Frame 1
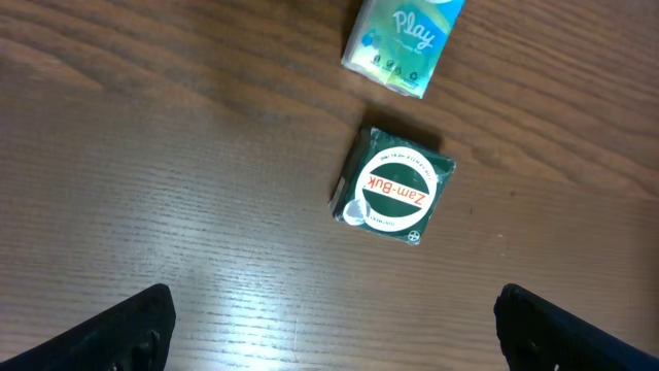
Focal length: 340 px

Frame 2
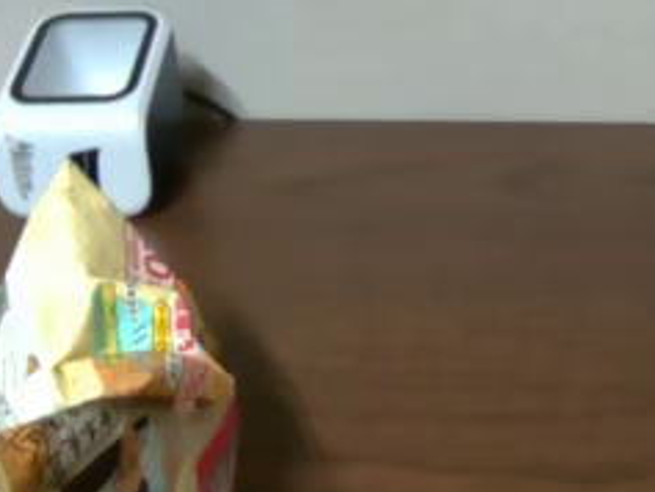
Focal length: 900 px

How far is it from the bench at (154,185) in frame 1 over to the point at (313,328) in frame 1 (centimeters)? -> 15.0 cm
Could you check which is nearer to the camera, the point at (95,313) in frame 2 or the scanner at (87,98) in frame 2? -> the point at (95,313) in frame 2
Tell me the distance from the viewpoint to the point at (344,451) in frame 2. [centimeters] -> 34.5 cm
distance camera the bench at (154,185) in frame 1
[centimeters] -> 20.1 cm
